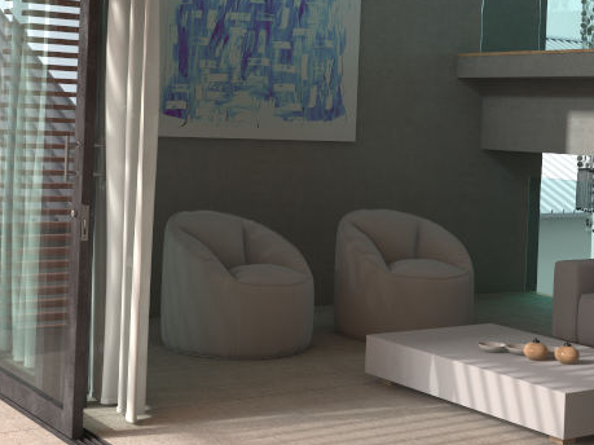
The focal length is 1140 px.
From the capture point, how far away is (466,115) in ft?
30.4

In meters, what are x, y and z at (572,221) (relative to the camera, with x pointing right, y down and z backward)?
(2.23, -0.01, -9.24)

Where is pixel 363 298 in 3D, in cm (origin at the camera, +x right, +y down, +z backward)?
(42, 47, -727)

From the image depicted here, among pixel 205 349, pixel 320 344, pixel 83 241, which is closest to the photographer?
pixel 83 241

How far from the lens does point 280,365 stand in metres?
6.53

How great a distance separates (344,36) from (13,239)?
12.1ft

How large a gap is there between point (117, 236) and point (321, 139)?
130 inches

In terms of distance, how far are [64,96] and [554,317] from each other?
352 cm

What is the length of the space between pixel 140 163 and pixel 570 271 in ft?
10.1

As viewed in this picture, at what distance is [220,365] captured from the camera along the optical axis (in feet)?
21.3

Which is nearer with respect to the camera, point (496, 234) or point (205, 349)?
point (205, 349)

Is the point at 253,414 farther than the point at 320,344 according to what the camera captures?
No

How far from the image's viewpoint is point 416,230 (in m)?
7.87

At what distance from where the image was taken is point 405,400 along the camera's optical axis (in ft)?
19.1

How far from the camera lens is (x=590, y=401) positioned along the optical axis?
5.08 meters

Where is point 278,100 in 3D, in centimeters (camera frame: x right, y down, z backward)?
(-13, -88, -823)

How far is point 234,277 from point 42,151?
1.77m

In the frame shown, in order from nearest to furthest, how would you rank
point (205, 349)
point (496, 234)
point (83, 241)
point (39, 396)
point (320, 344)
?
point (83, 241)
point (39, 396)
point (205, 349)
point (320, 344)
point (496, 234)

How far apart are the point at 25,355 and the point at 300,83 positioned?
3553mm

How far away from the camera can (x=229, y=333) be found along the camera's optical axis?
6.59 m

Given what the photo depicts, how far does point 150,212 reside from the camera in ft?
17.2

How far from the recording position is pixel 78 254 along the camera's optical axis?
4866 millimetres

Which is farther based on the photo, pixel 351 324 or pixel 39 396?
pixel 351 324
